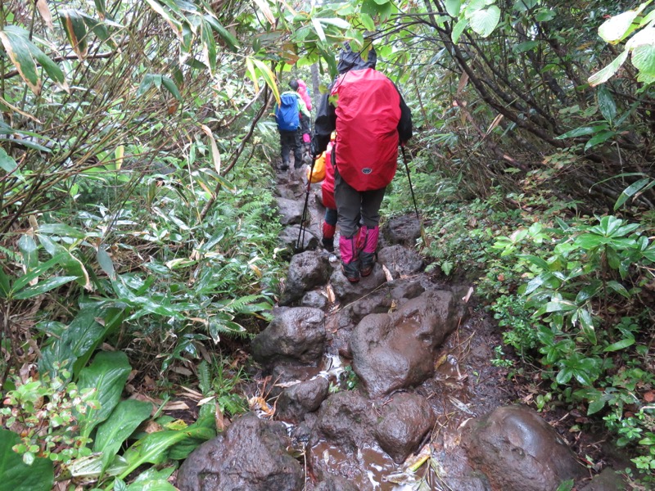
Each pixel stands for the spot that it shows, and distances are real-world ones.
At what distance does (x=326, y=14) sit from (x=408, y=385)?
9.48ft

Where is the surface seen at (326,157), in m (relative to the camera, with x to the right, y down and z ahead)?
(-0.02, -1.25, 5.16)

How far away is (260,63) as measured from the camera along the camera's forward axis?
1.80 m

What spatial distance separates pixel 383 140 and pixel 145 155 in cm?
238

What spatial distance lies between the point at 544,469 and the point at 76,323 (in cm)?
333

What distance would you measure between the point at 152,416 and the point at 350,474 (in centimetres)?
154

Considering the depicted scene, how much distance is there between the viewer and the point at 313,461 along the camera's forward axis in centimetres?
281

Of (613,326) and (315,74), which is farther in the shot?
(315,74)

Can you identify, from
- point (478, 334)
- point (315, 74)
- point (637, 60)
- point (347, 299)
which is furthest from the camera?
point (315, 74)

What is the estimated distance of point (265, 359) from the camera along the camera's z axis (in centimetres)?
375

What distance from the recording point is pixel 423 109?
552cm

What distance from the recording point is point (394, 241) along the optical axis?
5.90m

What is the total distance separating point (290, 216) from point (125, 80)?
4.68 meters

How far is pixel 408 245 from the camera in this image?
5594 millimetres

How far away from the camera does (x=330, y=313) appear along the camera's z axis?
4.64 meters

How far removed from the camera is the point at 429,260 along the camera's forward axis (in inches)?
197

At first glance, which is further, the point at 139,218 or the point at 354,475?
the point at 139,218

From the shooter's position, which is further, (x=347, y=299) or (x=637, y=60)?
(x=347, y=299)

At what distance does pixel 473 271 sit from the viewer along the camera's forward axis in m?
4.11

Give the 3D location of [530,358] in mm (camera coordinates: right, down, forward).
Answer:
(1650, 913, 2949)

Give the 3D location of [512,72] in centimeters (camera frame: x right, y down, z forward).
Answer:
(211, -197, 413)

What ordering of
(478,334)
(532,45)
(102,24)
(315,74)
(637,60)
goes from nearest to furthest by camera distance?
(637,60) → (102,24) → (532,45) → (478,334) → (315,74)

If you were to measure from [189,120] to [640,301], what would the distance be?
11.0ft
